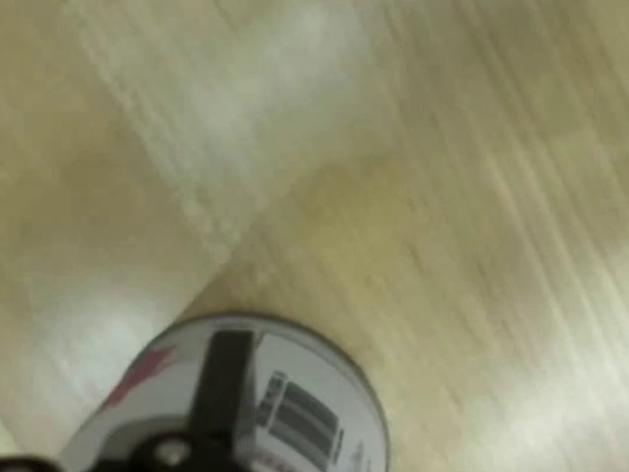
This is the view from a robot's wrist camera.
**Question:** How far is the barcode seen at 301,421 from where the picture was taken?
**Answer:** ~177 mm.

**Question:** Tell which is farther away: the point at 361,93 or the point at 225,434.
**Answer:** The point at 361,93.

**Question:** Using depth, how far is the point at 113,76 from the barcode seen at 301,421?
**Answer:** ~95 mm.

**Question:** Could you estimate how far the point at 492,296 is from the camera?
**Answer:** ~208 mm.

**Question:** Estimate how far the point at 374,361 lies from the point at 492,296 in the physical scene.
**Answer:** ~34 mm.

**Question:** Camera-to-point at 262,343 range?
**Answer:** ~204 mm.

**Question:** How far from the camera would you say the point at 505,171 is?
**Answer:** ~201 mm.

